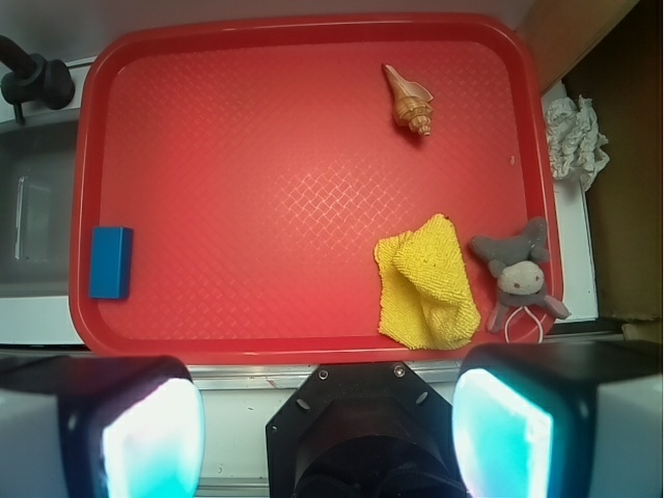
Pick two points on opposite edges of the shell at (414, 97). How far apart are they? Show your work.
Actual span ≈ 3.4 cm
Edge pixels: (393, 103), (431, 94)
Span in the image = √((431 − 393)² + (103 − 94)²) = 39 px
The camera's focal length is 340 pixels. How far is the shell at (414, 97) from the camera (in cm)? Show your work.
Depth = focal length × actual span / span in the image = 340 × 3.4 / 39 = 29.6 cm
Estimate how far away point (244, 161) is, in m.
0.300
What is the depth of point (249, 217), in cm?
29.4
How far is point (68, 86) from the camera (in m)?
0.311
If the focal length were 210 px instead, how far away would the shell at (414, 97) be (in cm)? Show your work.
Depth = focal length × actual span / span in the image = 210 × 3.4 / 39 = 18.3 cm
